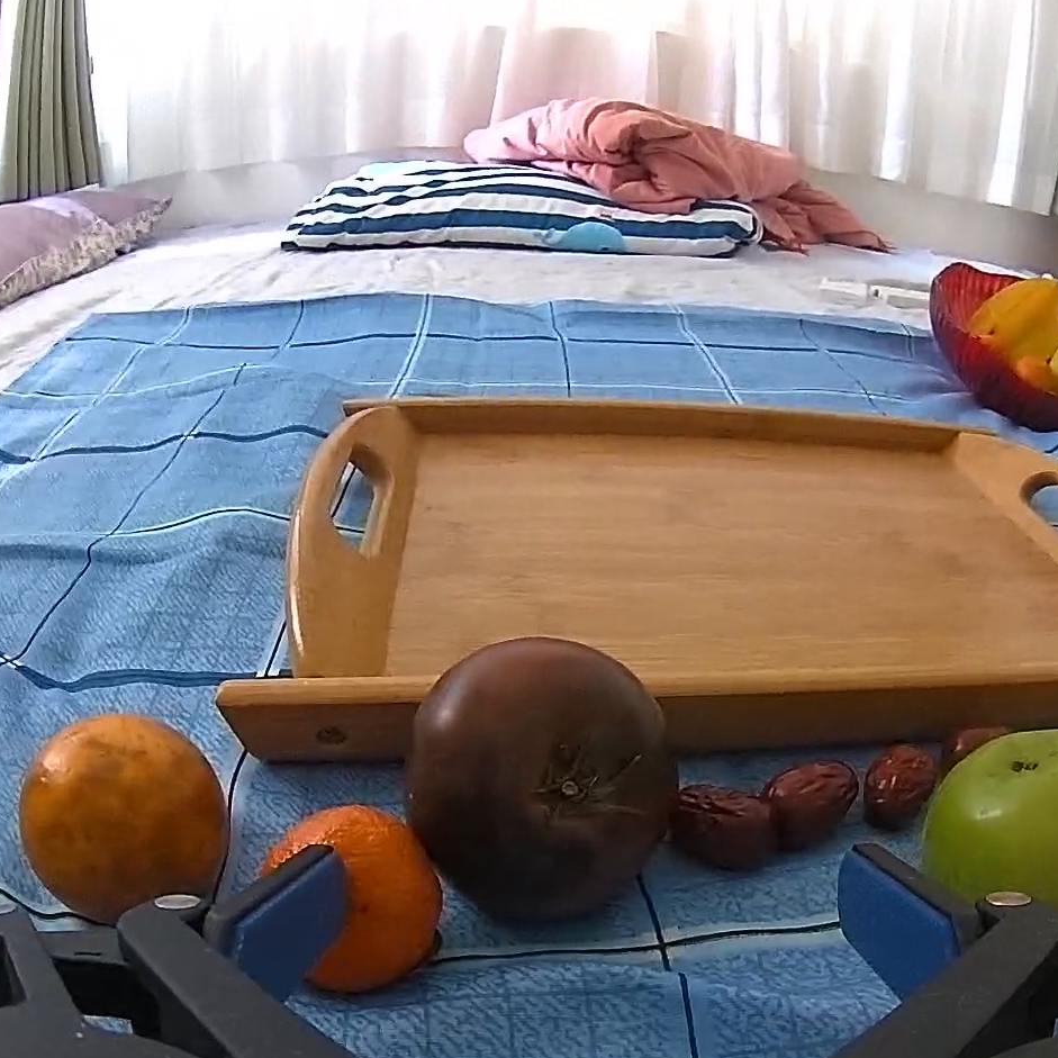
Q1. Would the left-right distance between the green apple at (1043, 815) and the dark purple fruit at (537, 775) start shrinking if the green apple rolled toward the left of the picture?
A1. yes

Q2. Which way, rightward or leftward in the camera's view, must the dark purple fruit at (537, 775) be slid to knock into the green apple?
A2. rightward

